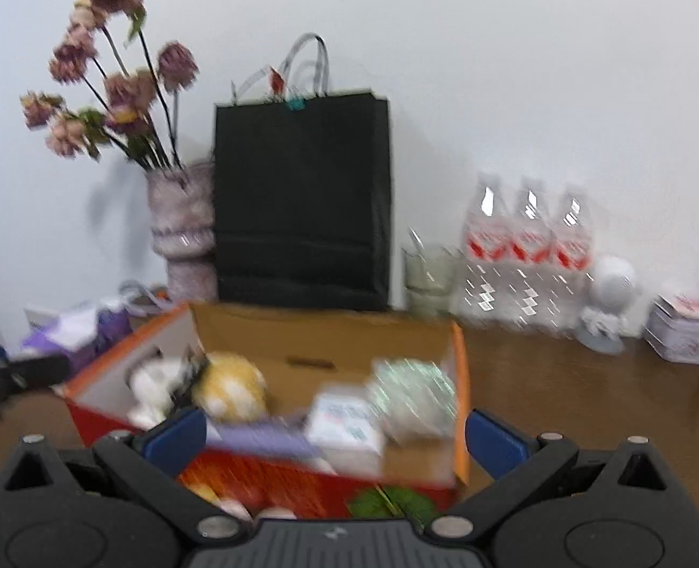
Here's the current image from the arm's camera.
<question>How far do you reckon the white packet at (343, 421) is from the red-and-orange cardboard box at (462, 385)?
[A] 5 centimeters
[B] 10 centimeters</question>
<answer>B</answer>
<question>How much distance separates the camera from the spot at pixel (352, 70)?
[A] 113 centimeters
[B] 55 centimeters</question>
<answer>B</answer>
<question>So how far away from us is the red-and-orange cardboard box at (462, 385) in this picture?
[A] 84 centimeters
[B] 30 centimeters
[C] 50 centimeters
[D] 138 centimeters</question>
<answer>B</answer>
<question>What is the depth value of the white packet at (343, 421)?
[A] 31 centimeters
[B] 64 centimeters</question>
<answer>A</answer>
<question>distance the spot at pixel (645, 164) and the spot at pixel (321, 347)
[A] 90 centimeters
[B] 54 centimeters</question>
<answer>B</answer>
<question>How far is it from the spot at pixel (149, 253) over to the spot at pixel (562, 172)?
[A] 54 centimeters
[B] 80 centimeters
[C] 118 centimeters</question>
<answer>B</answer>
<question>How far away from the viewer does the spot at pixel (321, 347) sit?
[A] 46 centimeters
[B] 22 centimeters
[C] 11 centimeters
[D] 95 centimeters</question>
<answer>A</answer>
